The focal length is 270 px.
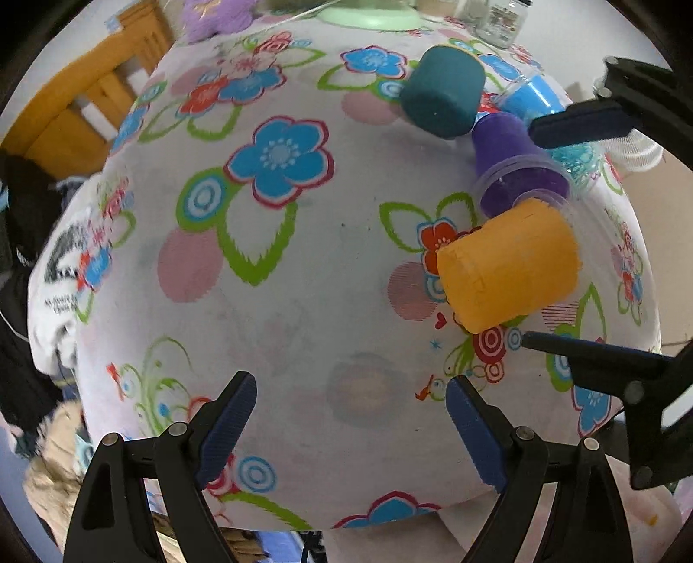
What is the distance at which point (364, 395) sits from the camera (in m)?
0.156

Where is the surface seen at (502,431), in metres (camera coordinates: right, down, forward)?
(0.051, 0.043, 0.069)

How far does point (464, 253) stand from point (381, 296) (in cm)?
5.9

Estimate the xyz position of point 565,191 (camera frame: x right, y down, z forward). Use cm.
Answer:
(13.8, -7.0, 11.7)

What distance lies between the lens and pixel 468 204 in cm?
18.1

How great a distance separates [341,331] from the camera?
0.530ft

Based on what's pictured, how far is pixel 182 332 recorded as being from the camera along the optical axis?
155 millimetres

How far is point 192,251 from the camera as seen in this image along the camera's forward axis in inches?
6.49

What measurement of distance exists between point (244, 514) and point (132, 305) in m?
0.176

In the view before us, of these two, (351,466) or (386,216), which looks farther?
(386,216)

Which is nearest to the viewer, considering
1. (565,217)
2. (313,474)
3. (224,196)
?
(565,217)

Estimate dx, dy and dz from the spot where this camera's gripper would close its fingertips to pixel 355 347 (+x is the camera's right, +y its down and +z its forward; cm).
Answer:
(0.5, -0.7, 3.0)

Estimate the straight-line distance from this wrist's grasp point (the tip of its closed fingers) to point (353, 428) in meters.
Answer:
0.048

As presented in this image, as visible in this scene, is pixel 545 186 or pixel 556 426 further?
pixel 556 426

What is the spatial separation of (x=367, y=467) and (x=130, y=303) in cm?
20.9

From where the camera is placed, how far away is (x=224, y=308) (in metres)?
0.160

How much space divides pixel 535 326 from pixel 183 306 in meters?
0.258

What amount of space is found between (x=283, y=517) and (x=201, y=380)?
0.112 meters

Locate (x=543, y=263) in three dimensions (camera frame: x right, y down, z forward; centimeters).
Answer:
(10.0, -2.0, 11.0)

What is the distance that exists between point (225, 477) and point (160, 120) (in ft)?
1.141

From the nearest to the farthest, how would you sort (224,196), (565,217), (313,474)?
1. (565,217)
2. (313,474)
3. (224,196)

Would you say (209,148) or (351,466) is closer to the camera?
(351,466)

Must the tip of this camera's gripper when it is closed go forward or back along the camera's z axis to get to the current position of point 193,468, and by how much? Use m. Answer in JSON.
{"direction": "back", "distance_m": 0.075}

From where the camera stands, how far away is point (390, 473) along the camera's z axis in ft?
0.483

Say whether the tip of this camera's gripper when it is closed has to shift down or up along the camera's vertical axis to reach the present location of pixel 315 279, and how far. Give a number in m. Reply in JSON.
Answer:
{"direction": "up", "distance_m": 0.048}

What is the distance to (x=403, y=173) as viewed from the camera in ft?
0.599

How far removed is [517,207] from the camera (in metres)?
0.127
